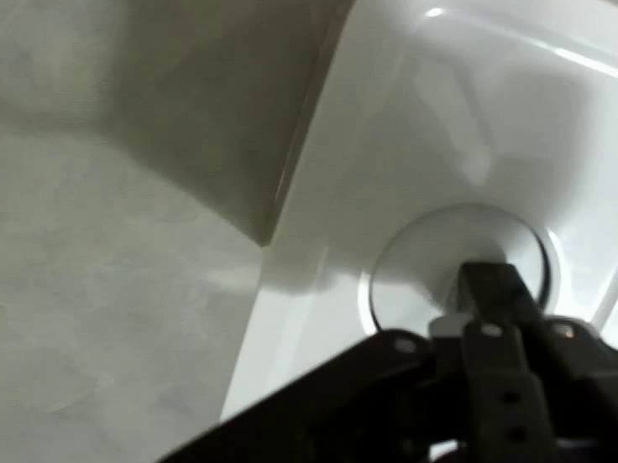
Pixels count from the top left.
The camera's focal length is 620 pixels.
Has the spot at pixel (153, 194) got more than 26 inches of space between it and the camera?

no

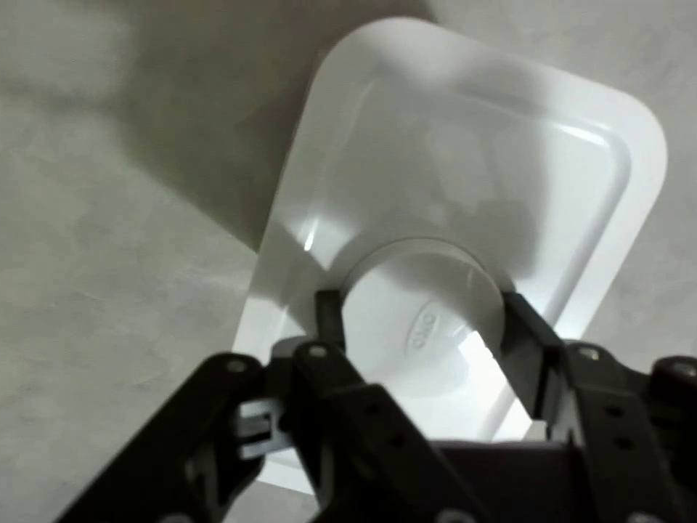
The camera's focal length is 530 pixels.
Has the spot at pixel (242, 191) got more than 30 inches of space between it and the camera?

no

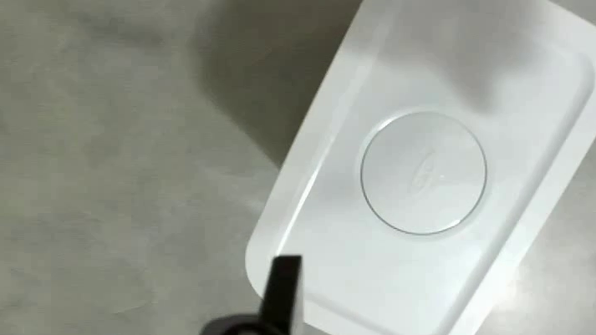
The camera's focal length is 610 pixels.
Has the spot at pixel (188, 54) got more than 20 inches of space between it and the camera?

no

